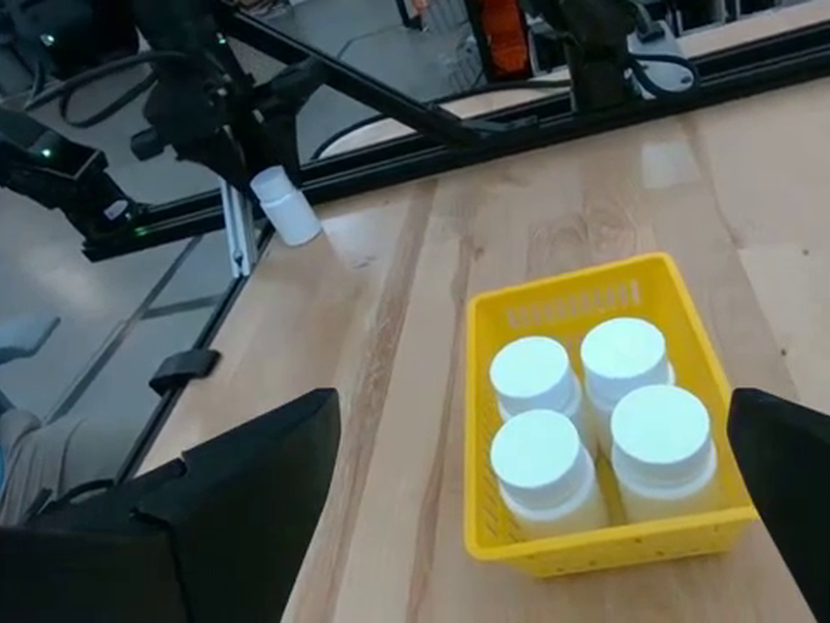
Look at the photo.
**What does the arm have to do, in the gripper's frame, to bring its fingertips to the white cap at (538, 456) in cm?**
1.3 to the right, 6.9 down, 8.5 forward

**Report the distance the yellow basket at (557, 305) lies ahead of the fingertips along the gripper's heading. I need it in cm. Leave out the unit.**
19.6

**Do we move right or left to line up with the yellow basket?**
right

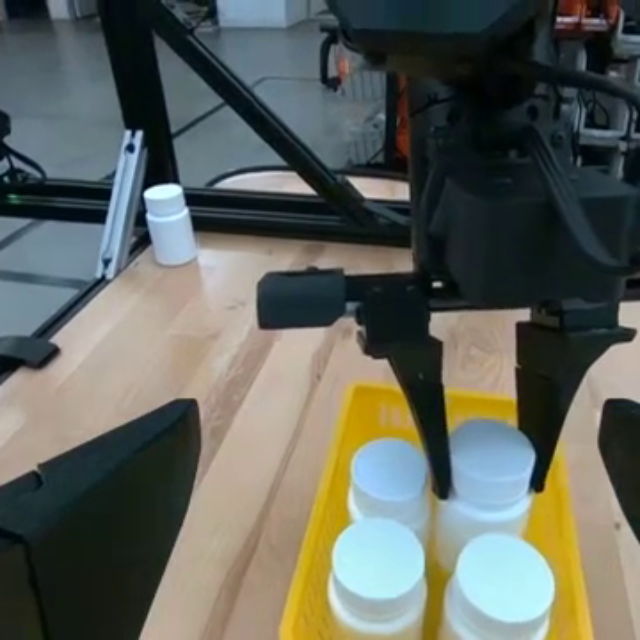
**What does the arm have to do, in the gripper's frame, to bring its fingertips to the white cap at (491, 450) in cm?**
5.1 to the right, 7.6 down, 10.7 forward

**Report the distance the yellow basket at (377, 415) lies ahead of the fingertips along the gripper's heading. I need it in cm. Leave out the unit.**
18.8

